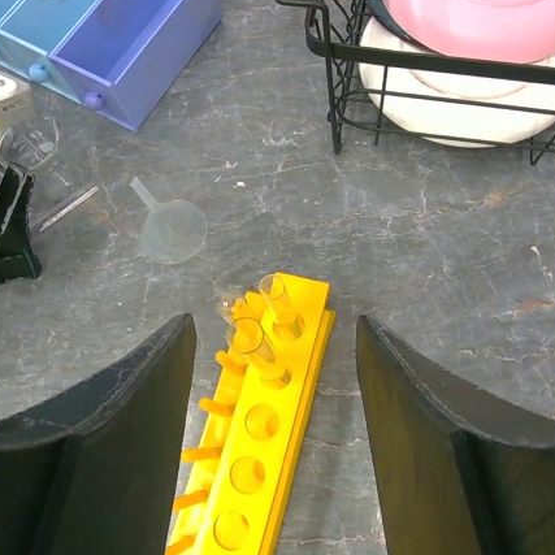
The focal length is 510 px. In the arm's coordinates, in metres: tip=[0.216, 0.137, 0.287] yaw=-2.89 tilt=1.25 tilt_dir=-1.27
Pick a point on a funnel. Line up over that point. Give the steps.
Funnel: at (174, 229)
Going straight down, the gripper lands at: (324, 410)
Error right in the image ~ -0.133 m
Error up in the image ~ 0.163 m
Image right, in the arm's axes = (cos(yaw), sin(yaw)) = (cos(-2.89), sin(-2.89)) = (-0.969, -0.249)
Image up, in the arm's axes = (-sin(yaw), cos(yaw)) = (0.249, -0.969)
Move = error right * image right + error up * image up = -0.133 * (-0.969, -0.249) + 0.163 * (0.249, -0.969) = (0.169, -0.125) m
New position = tip + move = (0.216, 0.137) + (0.169, -0.125) = (0.385, 0.012) m
Distance to move = sqrt(0.169**2 + (-0.125)**2) = 0.210 m
Already lined up (within 0.02 m)? 0.210 >= 0.02, so no
